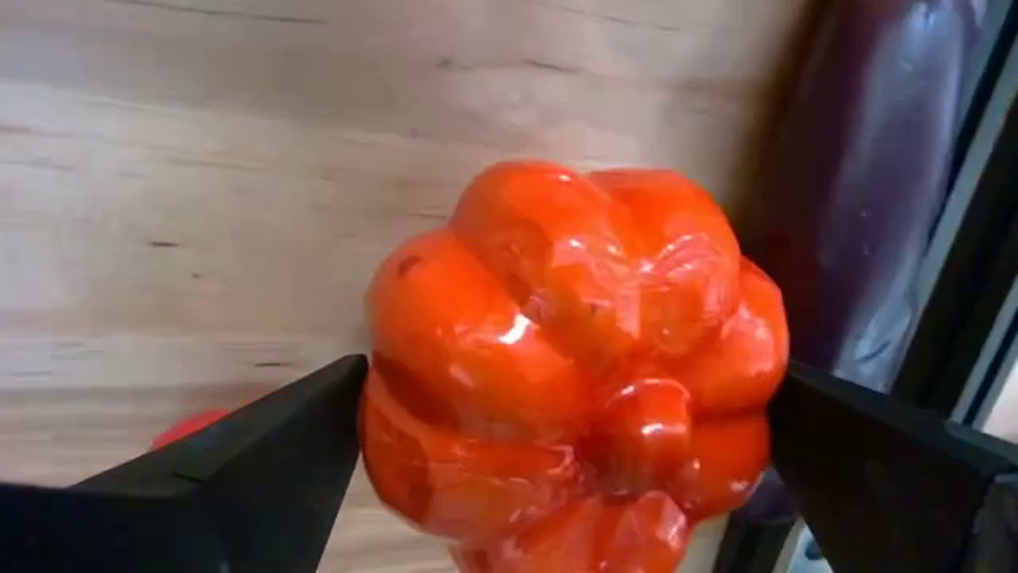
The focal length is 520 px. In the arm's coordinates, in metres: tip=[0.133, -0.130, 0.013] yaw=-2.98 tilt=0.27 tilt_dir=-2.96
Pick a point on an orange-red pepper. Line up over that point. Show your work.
Orange-red pepper: pixel (575, 366)
Spot straight below the gripper: (569, 375)
Gap right in the picture ~ -0.010 m
Gap up in the picture ~ 0.019 m
Picture right, in the arm's axes = (cos(yaw), sin(yaw)) = (cos(-2.98), sin(-2.98)) = (-0.987, -0.161)
Picture up, in the arm's axes = (-sin(yaw), cos(yaw)) = (0.161, -0.987)
Move = gap right * picture right + gap up * picture up = -0.010 * (-0.987, -0.161) + 0.019 * (0.161, -0.987) = (0.013, -0.017) m
Goal = tip + move = (0.133, -0.130) + (0.013, -0.017) = (0.146, -0.147) m
Distance to move = sqrt(0.013**2 + (-0.017)**2) = 0.021 m
Lined up already (within 0.02 m)? 0.021 >= 0.02, so no
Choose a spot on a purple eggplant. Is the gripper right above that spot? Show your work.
Purple eggplant: pixel (891, 190)
Spot straight below the gripper: (569, 375)
Gap right in the picture ~ 0.073 m
Gap up in the picture ~ 0.037 m
Picture right, in the arm's axes = (cos(yaw), sin(yaw)) = (cos(-2.98), sin(-2.98)) = (-0.987, -0.161)
Picture up, in the arm's axes = (-sin(yaw), cos(yaw)) = (0.161, -0.987)
Move = gap right * picture right + gap up * picture up = 0.073 * (-0.987, -0.161) + 0.037 * (0.161, -0.987) = (-0.066, -0.048) m
Goal = tip + move = (0.133, -0.130) + (-0.066, -0.048) = (0.067, -0.178) m
Distance to move = sqrt((-0.066)**2 + (-0.048)**2) = 0.082 m
Lined up (within 0.02 m)? 0.082 >= 0.02, so no
